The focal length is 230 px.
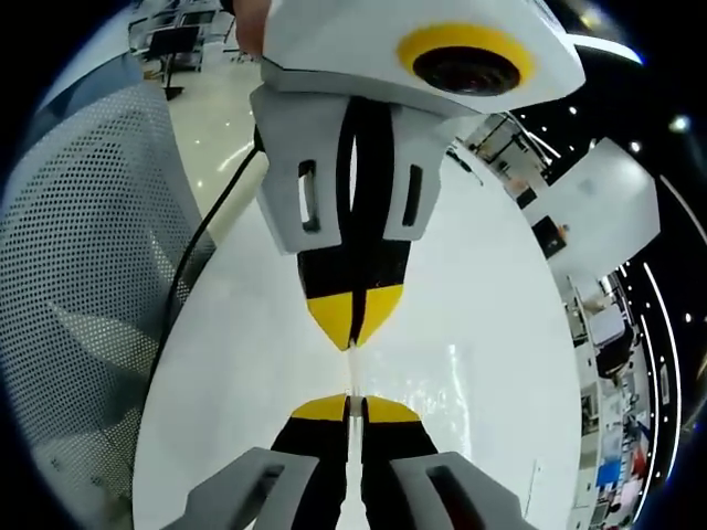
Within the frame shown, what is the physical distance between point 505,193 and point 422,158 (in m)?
1.53

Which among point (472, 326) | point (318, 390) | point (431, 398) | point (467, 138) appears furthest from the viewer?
point (467, 138)

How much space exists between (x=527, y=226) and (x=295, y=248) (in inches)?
57.54

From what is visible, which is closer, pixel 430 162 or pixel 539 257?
pixel 430 162

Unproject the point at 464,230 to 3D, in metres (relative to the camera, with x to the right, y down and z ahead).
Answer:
(0.246, -0.115, 0.471)

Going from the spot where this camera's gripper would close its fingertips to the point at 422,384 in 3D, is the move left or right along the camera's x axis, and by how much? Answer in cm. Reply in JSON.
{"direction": "right", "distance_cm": 6.2}

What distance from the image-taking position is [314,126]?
6.2 cm

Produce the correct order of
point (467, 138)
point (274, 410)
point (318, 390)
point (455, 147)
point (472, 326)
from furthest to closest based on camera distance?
point (467, 138), point (455, 147), point (472, 326), point (318, 390), point (274, 410)

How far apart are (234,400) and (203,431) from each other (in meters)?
0.04

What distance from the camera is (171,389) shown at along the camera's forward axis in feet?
0.39

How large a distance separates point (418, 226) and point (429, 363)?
0.639ft

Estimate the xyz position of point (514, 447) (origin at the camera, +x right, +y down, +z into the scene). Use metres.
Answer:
(0.262, 0.273, 0.240)

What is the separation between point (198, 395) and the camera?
12.8 cm

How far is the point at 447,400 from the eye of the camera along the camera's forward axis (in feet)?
0.76

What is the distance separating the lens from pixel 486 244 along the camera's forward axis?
0.51m

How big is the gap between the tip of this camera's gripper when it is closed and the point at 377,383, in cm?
8.6

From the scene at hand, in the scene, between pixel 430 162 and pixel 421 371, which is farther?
pixel 421 371

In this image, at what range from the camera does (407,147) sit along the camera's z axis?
0.242ft

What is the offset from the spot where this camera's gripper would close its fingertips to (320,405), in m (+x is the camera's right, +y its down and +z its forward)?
(-0.026, -0.001, -0.036)

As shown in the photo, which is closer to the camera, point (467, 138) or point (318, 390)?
point (318, 390)

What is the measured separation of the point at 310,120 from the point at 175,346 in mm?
176

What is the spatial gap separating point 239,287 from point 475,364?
30.7cm

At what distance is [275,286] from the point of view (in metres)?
0.20

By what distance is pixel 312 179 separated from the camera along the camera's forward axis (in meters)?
0.08

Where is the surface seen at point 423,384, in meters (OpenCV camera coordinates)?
(0.075, 0.111, 0.226)

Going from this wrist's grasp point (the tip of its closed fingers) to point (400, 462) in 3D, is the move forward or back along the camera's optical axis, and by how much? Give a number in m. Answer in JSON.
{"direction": "back", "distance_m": 0.073}

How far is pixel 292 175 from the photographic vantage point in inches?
2.85
